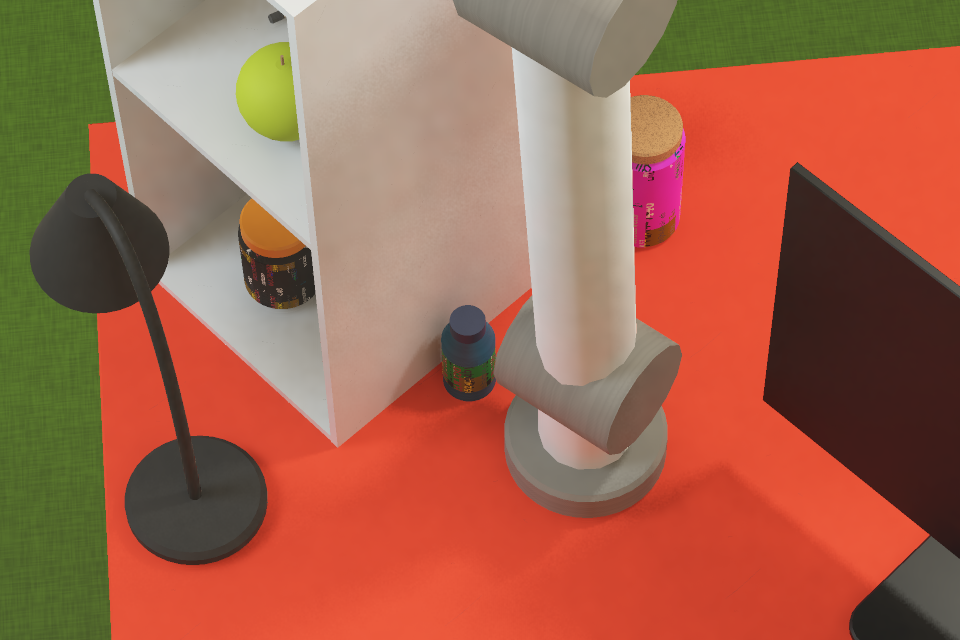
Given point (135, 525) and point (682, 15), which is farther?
point (682, 15)

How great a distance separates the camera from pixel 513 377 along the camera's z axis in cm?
258.1

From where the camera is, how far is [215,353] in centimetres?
276.8

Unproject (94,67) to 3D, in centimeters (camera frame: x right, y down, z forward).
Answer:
(-46.5, -30.5, 389.1)

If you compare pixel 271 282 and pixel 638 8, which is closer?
pixel 638 8

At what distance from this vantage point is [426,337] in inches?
106.55

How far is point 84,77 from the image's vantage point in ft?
12.741

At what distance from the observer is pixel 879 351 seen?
2.440 metres

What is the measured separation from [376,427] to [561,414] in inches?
8.64

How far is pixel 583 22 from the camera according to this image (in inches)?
81.86

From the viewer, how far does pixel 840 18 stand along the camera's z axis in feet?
12.846

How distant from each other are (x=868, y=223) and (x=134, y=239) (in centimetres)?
58.6

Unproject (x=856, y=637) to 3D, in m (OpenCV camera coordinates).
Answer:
(0.304, 0.256, 2.605)

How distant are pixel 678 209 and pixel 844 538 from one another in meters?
0.334

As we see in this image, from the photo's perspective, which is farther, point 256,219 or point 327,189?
point 256,219

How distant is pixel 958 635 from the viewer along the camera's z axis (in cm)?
260.4

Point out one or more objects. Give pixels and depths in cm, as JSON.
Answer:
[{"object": "bottle", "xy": [468, 354], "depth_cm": 268.1}]

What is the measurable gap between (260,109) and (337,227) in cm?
10.8
